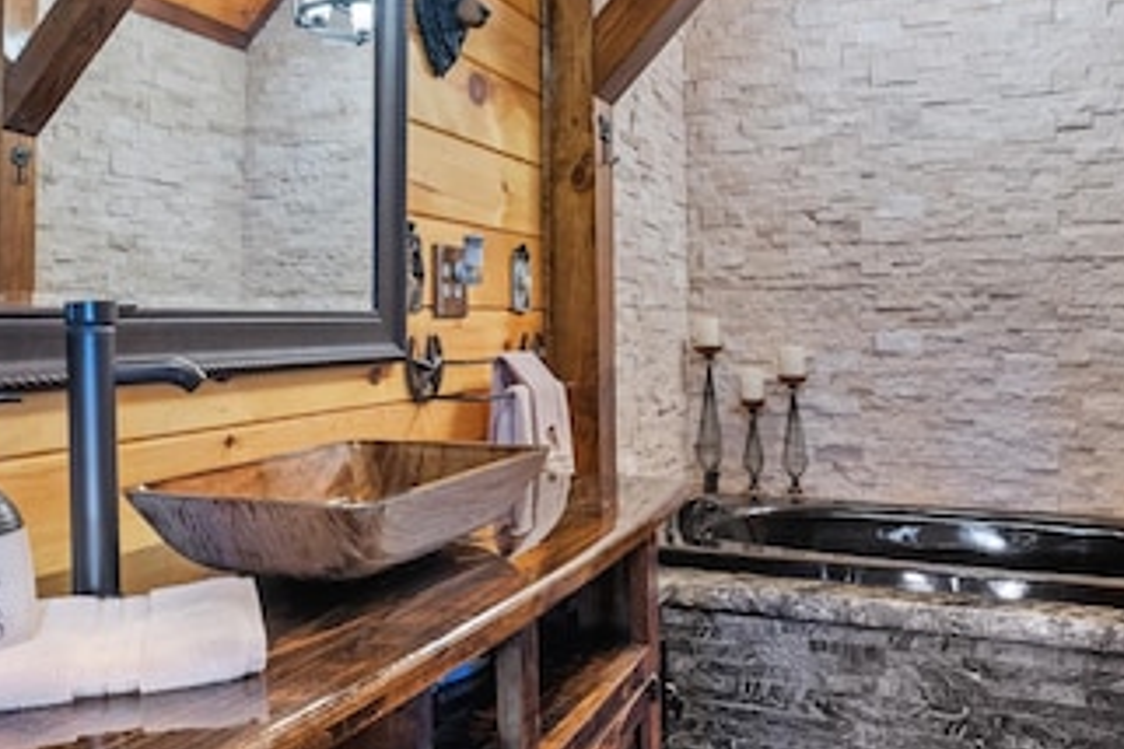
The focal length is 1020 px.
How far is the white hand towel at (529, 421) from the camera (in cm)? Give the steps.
Endpoints: (501, 353), (572, 475)
True span: about 29.5 cm
Apparent span = sqrt((572 - 501)^2 + (475 - 353)^2) = 141 px
Depth = focal length * true span / apparent span = 1020 * 29.5 / 141 = 213.4 cm
